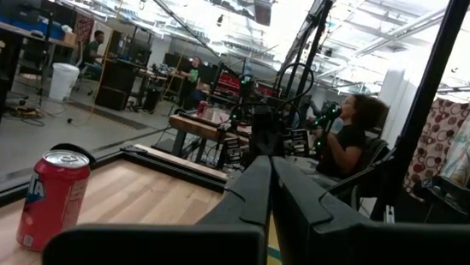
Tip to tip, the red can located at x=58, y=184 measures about 133 mm.
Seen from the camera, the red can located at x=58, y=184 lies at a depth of 355 mm.
